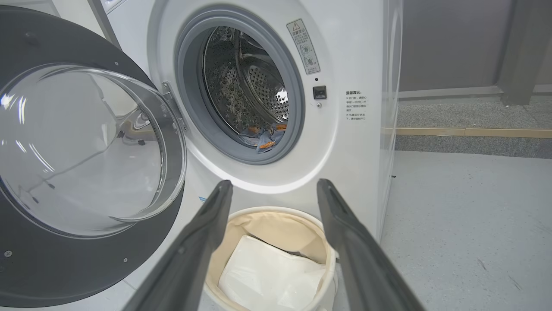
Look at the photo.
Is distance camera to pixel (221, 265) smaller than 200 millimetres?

Nope.

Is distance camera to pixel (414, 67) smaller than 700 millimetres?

Nope.

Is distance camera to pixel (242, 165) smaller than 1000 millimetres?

Yep.

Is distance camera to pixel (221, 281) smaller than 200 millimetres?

Nope.

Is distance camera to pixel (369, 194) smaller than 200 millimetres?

Nope.

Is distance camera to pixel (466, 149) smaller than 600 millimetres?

Nope.

